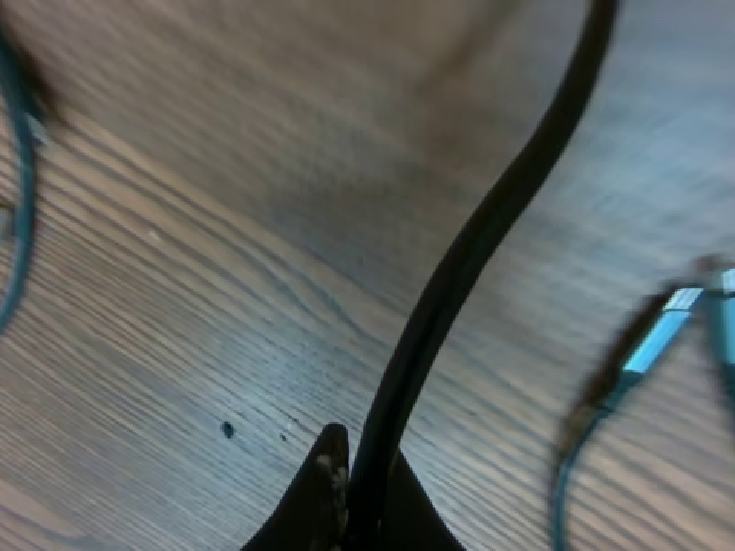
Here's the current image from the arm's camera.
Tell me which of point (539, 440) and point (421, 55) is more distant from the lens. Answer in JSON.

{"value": "point (539, 440)"}

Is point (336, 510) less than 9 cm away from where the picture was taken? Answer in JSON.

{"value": true}

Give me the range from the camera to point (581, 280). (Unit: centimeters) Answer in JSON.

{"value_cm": 14.4}

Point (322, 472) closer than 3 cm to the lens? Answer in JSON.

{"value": false}

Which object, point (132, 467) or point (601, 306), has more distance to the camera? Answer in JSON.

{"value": "point (132, 467)"}

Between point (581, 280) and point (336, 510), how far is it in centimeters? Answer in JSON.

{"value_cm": 10.7}

